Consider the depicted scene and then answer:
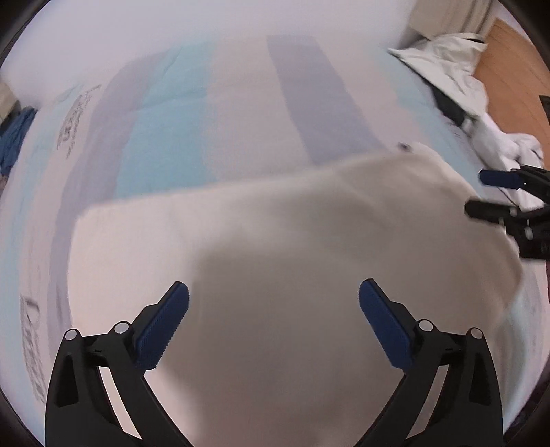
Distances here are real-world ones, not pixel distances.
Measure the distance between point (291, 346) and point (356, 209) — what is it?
0.478ft

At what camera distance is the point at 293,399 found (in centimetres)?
13.6

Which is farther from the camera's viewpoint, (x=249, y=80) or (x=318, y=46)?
(x=318, y=46)

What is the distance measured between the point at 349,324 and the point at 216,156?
256 millimetres

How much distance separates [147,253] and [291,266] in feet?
0.470

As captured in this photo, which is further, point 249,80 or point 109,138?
point 249,80

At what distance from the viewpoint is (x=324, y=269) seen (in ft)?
0.611

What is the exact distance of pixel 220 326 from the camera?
0.162 m

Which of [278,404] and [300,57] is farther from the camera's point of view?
[300,57]

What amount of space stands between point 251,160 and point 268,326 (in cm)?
20.5

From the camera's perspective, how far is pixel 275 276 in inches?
7.12

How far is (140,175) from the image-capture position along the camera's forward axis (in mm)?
249

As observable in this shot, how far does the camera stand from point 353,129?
0.312m

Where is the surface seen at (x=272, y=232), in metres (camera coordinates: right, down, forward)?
(-0.003, 0.006, 0.195)

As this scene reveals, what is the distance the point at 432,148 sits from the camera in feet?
1.063

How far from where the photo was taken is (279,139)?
0.957 ft

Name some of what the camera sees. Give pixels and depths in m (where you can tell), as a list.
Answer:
- bed (179, 131): 0.285 m
- wooden floor (509, 85)
- cream garment (309, 247): 0.192 m

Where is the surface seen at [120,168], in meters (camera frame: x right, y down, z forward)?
(-0.238, -0.087, 0.252)
